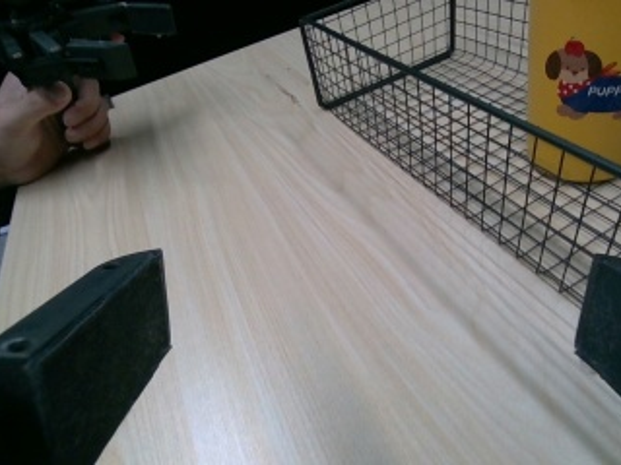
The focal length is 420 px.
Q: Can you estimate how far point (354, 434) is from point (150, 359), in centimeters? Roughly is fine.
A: 11
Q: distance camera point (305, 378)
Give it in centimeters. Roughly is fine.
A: 19
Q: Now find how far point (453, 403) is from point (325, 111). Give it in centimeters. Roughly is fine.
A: 27
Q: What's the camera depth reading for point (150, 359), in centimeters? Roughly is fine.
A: 9
